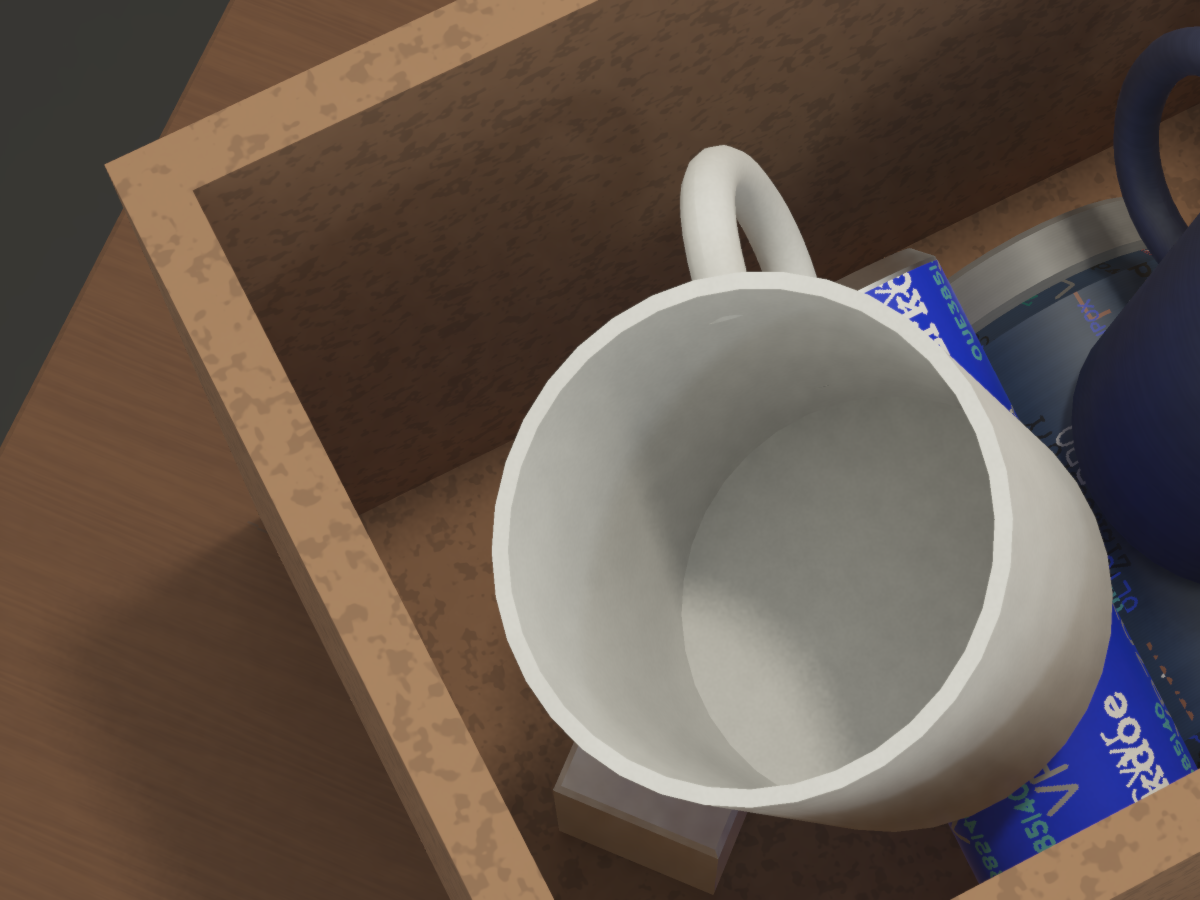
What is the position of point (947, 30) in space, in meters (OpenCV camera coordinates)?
(0.076, -0.092, 0.622)

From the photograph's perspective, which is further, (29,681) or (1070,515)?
(29,681)

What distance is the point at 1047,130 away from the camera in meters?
0.714

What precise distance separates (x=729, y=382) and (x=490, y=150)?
0.068m

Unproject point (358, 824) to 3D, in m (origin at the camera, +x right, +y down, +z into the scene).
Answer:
(-0.060, 0.093, 0.699)

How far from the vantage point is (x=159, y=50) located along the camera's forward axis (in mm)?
1581

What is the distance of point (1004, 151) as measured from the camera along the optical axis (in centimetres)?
71.2

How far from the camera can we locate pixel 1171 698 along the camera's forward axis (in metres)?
0.623

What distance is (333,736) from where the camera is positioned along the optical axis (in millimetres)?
706

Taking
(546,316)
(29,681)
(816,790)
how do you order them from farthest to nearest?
(29,681)
(546,316)
(816,790)

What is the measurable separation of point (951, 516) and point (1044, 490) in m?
0.069

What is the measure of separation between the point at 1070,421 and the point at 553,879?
0.171 metres

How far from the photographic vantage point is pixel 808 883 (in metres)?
0.690

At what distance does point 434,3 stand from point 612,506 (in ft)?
0.883

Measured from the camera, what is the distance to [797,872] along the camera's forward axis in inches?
27.20

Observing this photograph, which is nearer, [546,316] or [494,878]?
[494,878]

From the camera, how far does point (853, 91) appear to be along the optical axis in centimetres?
62.7

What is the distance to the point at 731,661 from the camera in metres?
0.583

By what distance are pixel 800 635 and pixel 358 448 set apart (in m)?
0.145

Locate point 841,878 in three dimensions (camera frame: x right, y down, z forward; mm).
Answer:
(59, 105, 690)

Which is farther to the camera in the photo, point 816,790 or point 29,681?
point 29,681

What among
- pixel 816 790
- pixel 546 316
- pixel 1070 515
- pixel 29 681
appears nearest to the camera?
pixel 816 790

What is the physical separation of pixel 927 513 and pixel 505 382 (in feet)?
0.479
